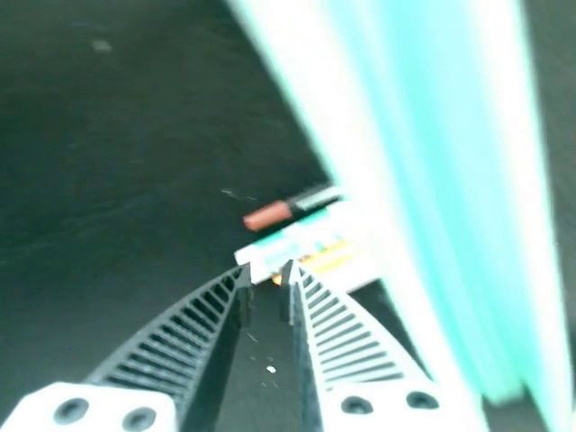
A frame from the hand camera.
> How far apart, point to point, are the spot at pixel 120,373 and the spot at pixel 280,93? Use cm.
around 19.0 cm
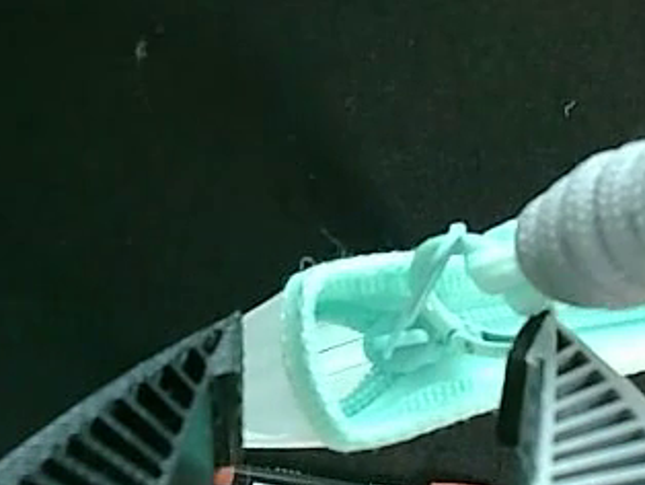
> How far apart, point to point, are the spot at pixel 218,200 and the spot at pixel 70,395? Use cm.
around 8.3 cm
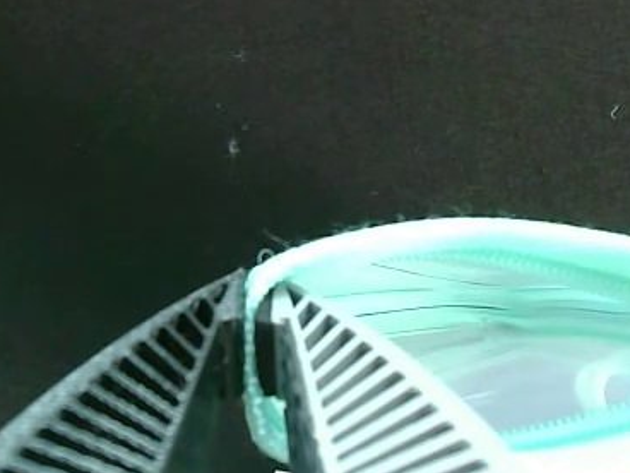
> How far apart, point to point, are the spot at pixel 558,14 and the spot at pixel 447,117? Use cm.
around 6.7 cm
